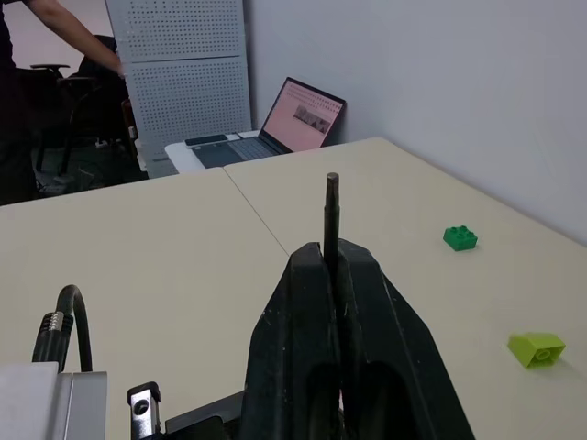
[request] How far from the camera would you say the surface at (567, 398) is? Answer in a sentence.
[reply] I'd say 35 cm.
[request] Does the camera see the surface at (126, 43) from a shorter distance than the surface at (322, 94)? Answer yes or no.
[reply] No.
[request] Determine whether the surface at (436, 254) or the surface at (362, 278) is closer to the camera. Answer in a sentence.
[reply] That would be the surface at (362, 278).
